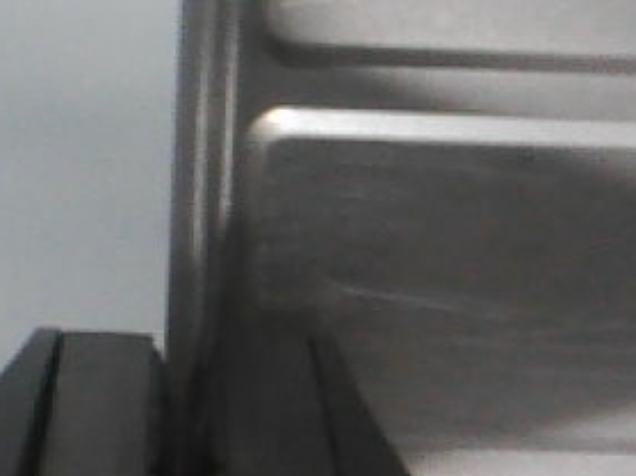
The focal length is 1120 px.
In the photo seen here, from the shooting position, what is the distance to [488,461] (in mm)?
141

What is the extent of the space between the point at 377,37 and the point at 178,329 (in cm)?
4.0

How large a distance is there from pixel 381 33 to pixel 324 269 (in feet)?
0.090

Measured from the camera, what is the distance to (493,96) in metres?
0.130

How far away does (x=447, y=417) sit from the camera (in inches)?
5.44

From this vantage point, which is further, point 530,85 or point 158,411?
point 530,85

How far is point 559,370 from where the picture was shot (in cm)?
13.7

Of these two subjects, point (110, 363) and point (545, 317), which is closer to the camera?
point (110, 363)

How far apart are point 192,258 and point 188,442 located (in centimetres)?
2.4

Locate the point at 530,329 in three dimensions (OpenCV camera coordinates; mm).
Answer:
(24, 10, 136)

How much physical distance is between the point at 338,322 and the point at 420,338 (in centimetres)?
1.2

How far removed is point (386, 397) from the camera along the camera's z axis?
13.5cm

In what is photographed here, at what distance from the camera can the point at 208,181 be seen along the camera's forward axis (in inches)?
4.92

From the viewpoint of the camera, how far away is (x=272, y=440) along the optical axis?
96 mm

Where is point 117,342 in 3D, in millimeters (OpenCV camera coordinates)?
(-20, 10, 109)

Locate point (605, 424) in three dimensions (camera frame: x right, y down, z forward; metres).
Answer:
(0.034, 0.022, 0.142)

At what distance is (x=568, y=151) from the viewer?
0.436 feet

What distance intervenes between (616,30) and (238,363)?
6.0cm

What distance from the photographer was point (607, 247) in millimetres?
134

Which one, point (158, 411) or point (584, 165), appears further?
point (584, 165)
